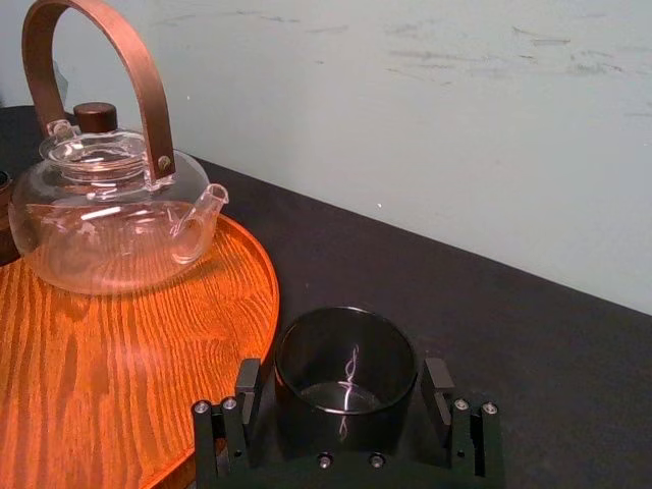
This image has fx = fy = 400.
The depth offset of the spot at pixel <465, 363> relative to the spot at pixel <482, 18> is -4.6 centimetres.
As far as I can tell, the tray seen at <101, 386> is 22.6 centimetres from the camera.
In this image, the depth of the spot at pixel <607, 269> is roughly 32.4 centimetres.
